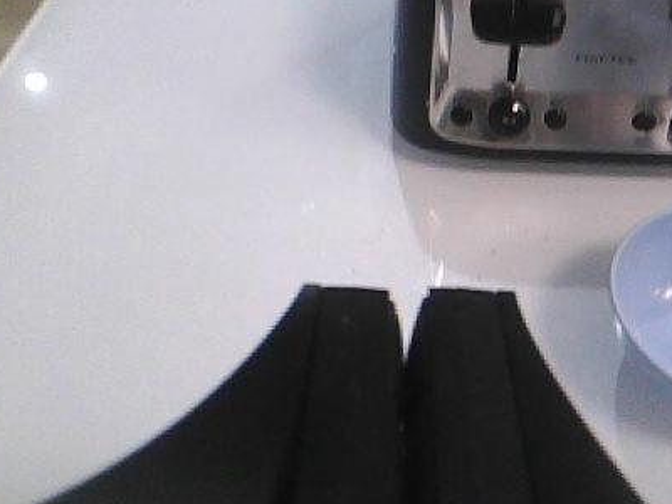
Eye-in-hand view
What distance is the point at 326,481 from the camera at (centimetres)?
8.0 centimetres from the camera.
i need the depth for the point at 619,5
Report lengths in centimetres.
45.0 centimetres from the camera.
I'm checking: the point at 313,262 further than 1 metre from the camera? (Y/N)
N
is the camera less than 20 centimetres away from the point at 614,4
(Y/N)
N
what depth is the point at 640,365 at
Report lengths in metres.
0.397 metres.
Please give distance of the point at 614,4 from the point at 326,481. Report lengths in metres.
0.434 metres or so.
